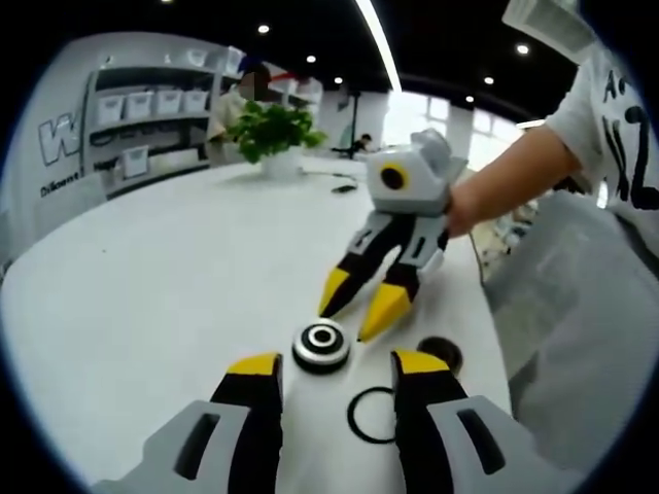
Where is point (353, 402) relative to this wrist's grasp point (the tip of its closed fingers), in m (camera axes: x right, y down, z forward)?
(0.009, 0.040, 0.005)

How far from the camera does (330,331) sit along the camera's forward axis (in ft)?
0.501

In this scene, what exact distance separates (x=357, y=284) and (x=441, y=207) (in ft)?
0.350

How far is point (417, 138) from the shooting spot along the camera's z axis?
0.178m

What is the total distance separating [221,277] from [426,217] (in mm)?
227

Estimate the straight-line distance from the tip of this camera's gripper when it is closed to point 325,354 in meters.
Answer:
0.026

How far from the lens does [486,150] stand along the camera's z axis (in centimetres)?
370.8

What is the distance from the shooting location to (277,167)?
2.342ft

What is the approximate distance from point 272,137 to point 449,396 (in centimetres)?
76.9

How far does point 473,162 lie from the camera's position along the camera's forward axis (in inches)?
154.72

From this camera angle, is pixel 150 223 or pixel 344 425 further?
pixel 150 223

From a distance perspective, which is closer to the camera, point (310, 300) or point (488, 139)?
point (310, 300)

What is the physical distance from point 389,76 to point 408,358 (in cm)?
515.9

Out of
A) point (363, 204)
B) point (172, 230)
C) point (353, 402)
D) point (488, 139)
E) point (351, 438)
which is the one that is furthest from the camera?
point (488, 139)

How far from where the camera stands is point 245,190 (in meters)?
0.582

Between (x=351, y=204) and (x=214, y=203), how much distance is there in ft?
1.127

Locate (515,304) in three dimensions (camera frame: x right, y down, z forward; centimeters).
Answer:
(22.8, 6.4, 20.2)

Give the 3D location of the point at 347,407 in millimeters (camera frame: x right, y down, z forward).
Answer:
(8, 101, 118)

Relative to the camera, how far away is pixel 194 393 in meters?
0.104

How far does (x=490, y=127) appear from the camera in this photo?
3455 millimetres

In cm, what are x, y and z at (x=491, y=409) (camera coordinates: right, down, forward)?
(5.4, 5.4, 4.6)

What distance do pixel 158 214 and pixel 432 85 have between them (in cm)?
545.3

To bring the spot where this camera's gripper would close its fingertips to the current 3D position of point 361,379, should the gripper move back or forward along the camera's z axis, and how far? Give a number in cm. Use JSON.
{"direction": "forward", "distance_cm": 2.3}

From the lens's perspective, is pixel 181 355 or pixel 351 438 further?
pixel 181 355

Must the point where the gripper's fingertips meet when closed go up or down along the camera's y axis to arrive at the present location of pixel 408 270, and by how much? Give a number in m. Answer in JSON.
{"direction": "up", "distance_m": 0.046}

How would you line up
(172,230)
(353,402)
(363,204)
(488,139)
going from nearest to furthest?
(353,402) < (172,230) < (363,204) < (488,139)

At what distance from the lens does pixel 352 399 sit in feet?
0.402
